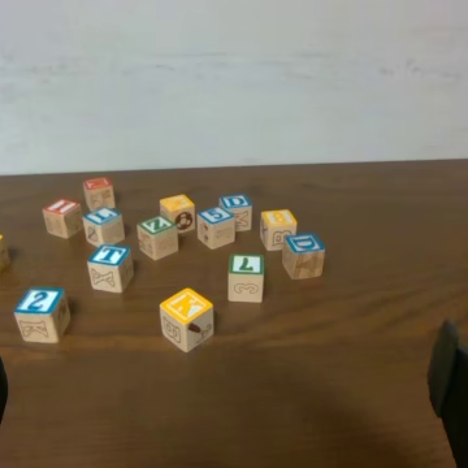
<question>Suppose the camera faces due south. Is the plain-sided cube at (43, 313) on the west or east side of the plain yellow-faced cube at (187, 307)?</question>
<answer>east</answer>
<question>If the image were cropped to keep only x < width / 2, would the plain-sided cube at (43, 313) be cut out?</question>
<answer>no</answer>
